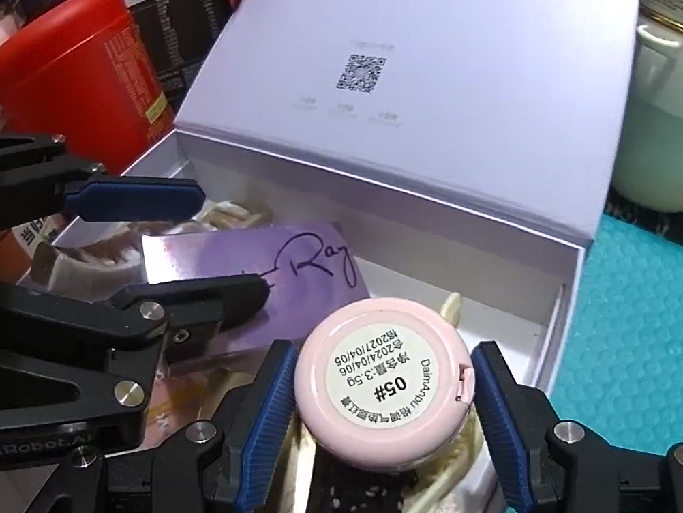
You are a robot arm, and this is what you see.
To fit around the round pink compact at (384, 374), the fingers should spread 4.7 centimetres.
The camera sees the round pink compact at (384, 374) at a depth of 10.5 centimetres.
